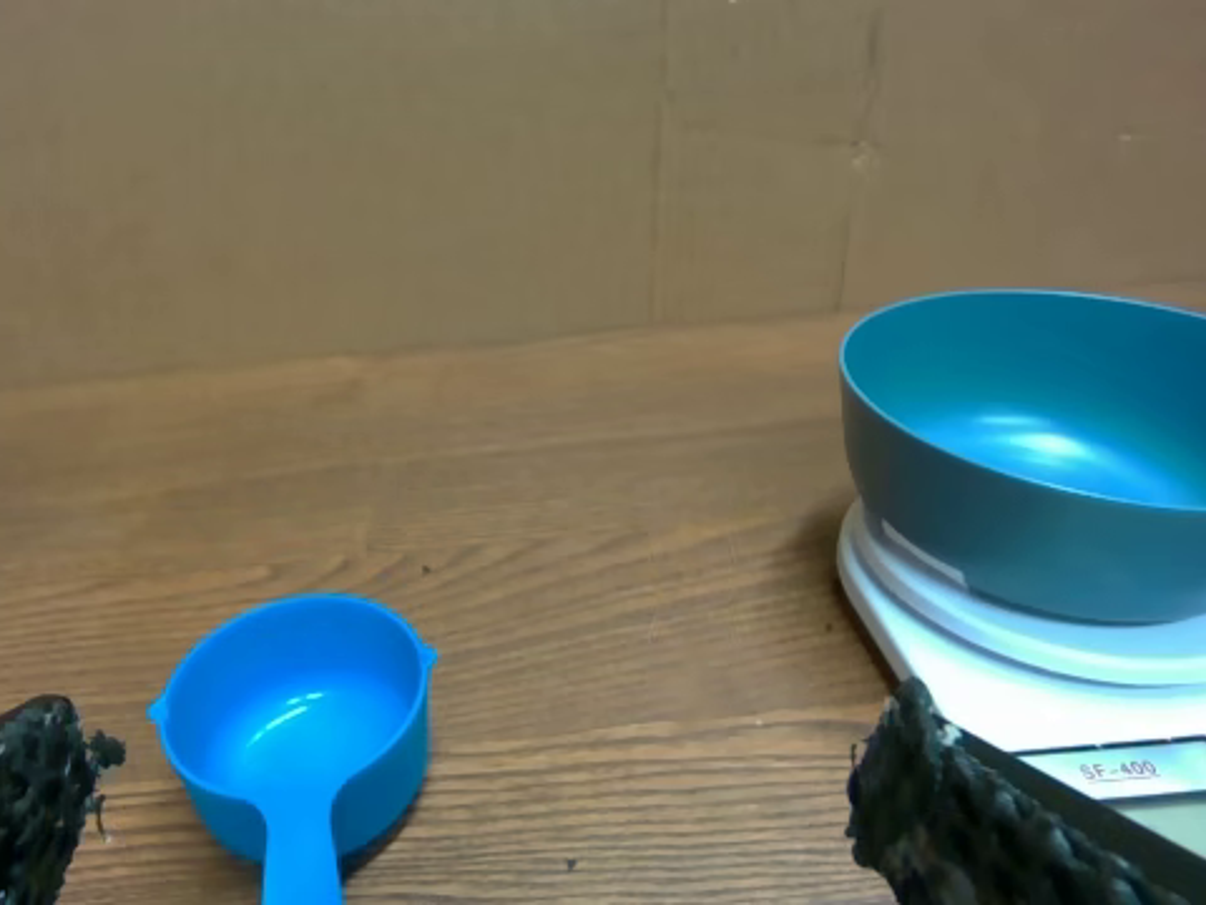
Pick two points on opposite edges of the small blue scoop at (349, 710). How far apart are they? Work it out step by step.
True size: about 8.4 cm
Edges: (203, 822), (431, 649)
Size in the image = sqrt((431 - 203)^2 + (822 - 649)^2) = 286 px
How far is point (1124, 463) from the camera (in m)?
0.341
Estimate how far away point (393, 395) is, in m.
0.548
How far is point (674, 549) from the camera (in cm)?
38.5
